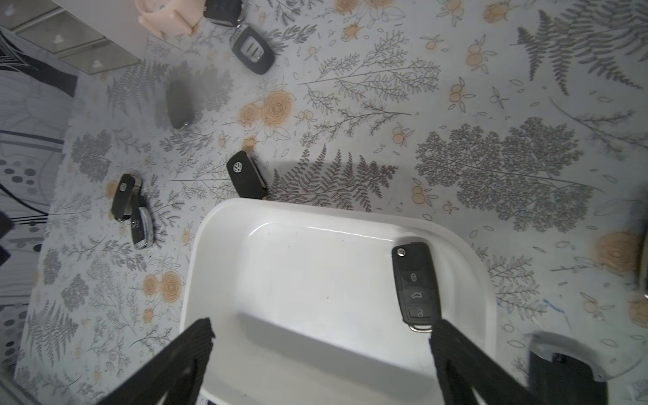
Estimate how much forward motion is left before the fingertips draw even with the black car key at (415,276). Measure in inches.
3.3 in more.
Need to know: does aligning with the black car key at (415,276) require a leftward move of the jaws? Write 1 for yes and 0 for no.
0
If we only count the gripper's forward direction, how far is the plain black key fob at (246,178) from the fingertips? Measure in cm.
It's 18.8 cm.
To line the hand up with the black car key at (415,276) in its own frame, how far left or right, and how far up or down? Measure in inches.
It's 3.1 in to the right and 1.9 in down in the gripper's frame.
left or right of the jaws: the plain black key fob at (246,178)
left
